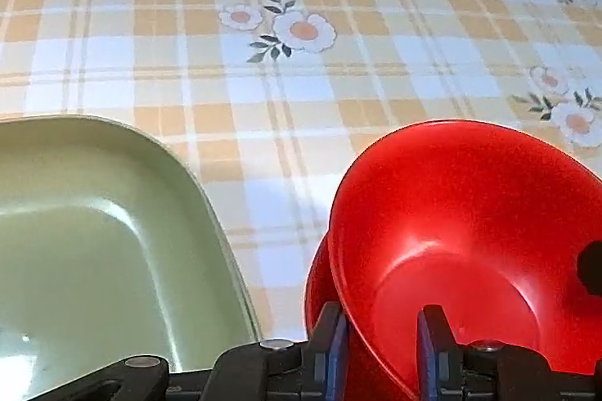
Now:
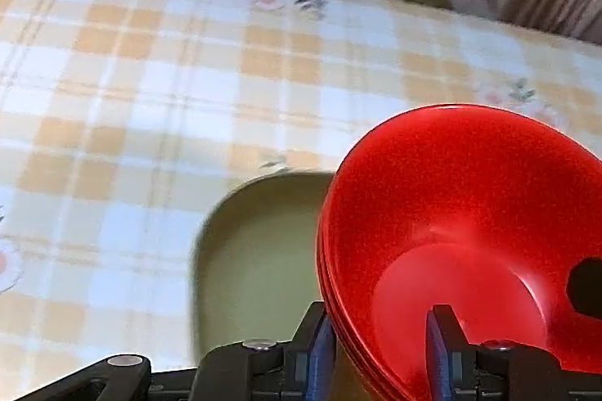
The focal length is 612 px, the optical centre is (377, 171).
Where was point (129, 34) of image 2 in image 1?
out of view
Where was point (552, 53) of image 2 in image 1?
out of view
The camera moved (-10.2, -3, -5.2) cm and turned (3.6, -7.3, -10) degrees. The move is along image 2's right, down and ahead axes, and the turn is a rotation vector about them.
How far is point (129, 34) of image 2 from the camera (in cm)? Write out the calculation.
In image 1: out of view, so can't triangulate
Estimated depth ≈ 35.8 cm
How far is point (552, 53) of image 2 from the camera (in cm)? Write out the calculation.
In image 1: out of view, so can't triangulate
Estimated depth ≈ 48.9 cm
